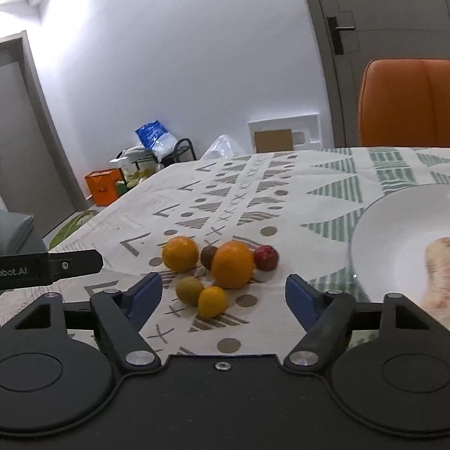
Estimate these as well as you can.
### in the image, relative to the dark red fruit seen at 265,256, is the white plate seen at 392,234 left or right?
right

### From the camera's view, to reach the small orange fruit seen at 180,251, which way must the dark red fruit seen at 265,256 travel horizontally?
left

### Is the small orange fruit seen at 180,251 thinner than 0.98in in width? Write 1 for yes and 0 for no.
0

